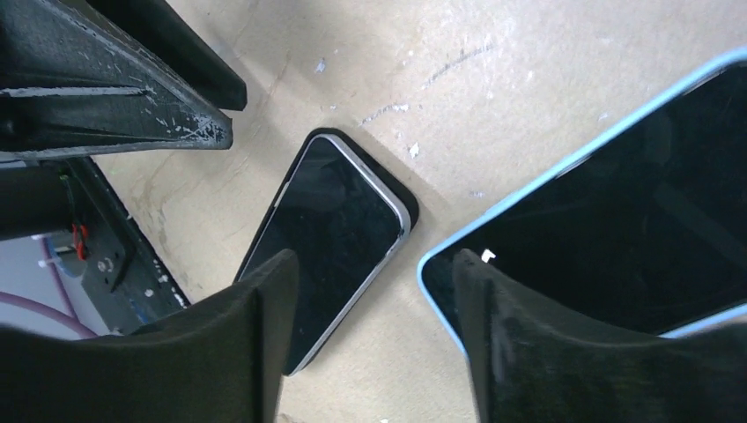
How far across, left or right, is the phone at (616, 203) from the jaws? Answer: right: 8.8 centimetres
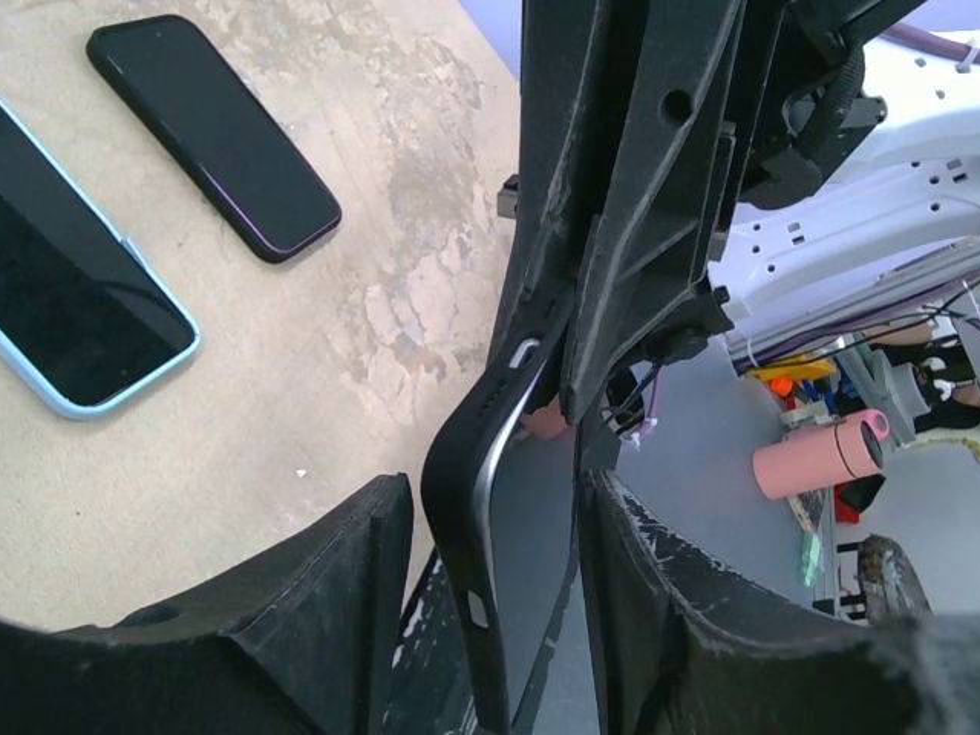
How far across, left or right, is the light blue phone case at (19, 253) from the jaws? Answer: left: 21.4 centimetres
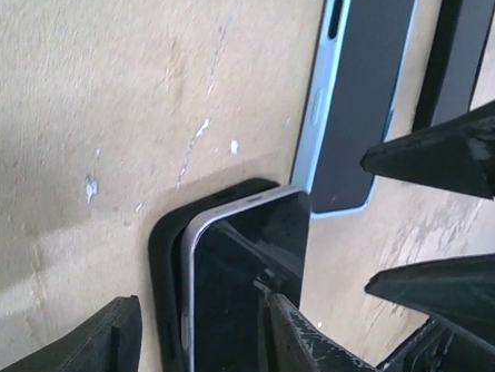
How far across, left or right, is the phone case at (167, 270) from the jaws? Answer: left: 1.5 centimetres
